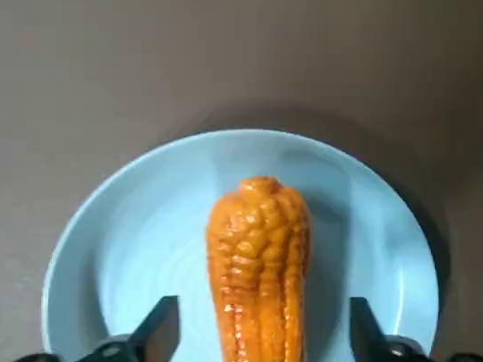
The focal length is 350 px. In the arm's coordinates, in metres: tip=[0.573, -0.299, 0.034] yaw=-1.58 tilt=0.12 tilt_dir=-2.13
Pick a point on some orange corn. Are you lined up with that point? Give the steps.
Orange corn: at (259, 224)
Going straight down, the gripper lands at: (266, 305)
Error right in the picture ≈ -0.002 m
Error up in the picture ≈ 0.044 m
Picture right, in the arm's axes = (cos(yaw), sin(yaw)) = (cos(-1.58), sin(-1.58)) = (-0.009, -1.000)
Picture up, in the arm's axes = (-sin(yaw), cos(yaw)) = (1.000, -0.009)
Move = error right × picture right + error up × picture up = -0.002 × (-0.009, -1.000) + 0.044 × (1.000, -0.009) = (0.044, 0.002) m
New position = tip + move = (0.573, -0.299) + (0.044, 0.002) = (0.617, -0.297) m
Distance to move = √(0.044² + 0.002²) = 0.044 m
Lined up (within 0.02 m)? 0.044 ≥ 0.02, so no
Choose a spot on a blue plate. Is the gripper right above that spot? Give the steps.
Blue plate: at (130, 249)
Going straight down, the gripper lands at: (266, 305)
Error right in the picture ≈ -0.066 m
Error up in the picture ≈ 0.020 m
Picture right, in the arm's axes = (cos(yaw), sin(yaw)) = (cos(-1.58), sin(-1.58)) = (-0.009, -1.000)
Picture up, in the arm's axes = (-sin(yaw), cos(yaw)) = (1.000, -0.009)
Move = error right × picture right + error up × picture up = -0.066 × (-0.009, -1.000) + 0.020 × (1.000, -0.009) = (0.021, 0.066) m
New position = tip + move = (0.573, -0.299) + (0.021, 0.066) = (0.594, -0.233) m
Distance to move = √(0.021² + 0.066²) = 0.069 m
Lined up (within 0.02 m)? 0.069 ≥ 0.02, so no
